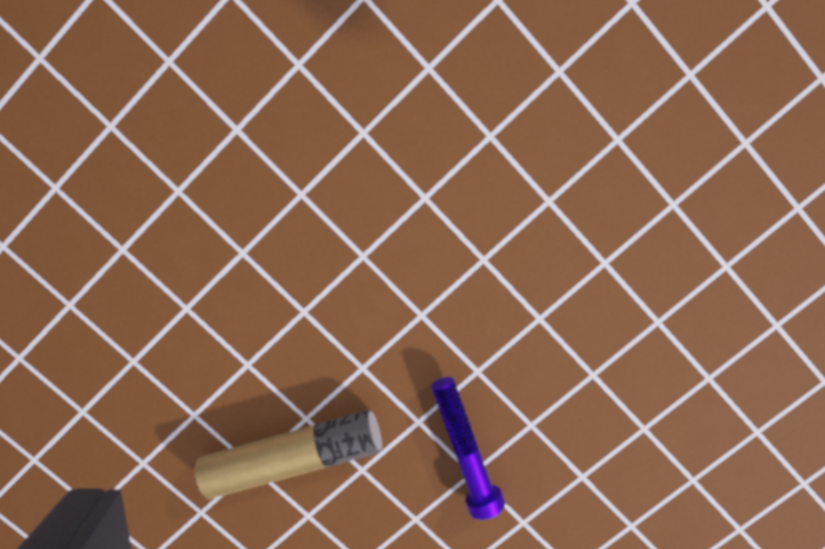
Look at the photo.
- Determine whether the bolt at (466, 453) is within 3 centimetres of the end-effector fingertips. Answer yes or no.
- no
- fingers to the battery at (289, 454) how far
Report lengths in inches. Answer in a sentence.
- The battery at (289, 454) lies roughly 3.1 inches from the fingertips.
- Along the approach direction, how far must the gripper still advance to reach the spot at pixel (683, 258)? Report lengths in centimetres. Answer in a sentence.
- The forward offset of the spot at pixel (683, 258) from the gripper's fingertips along the tool axis is 7.2 centimetres.
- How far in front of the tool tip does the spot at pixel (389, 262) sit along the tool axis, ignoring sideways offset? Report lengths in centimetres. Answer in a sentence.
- The approach-axis offset between the TCP and the spot at pixel (389, 262) is 7.4 centimetres.
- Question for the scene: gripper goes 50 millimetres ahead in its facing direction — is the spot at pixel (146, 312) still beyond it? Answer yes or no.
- yes
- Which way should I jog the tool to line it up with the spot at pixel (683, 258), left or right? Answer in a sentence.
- With the gripper as reference, the spot at pixel (683, 258) sits to the right.
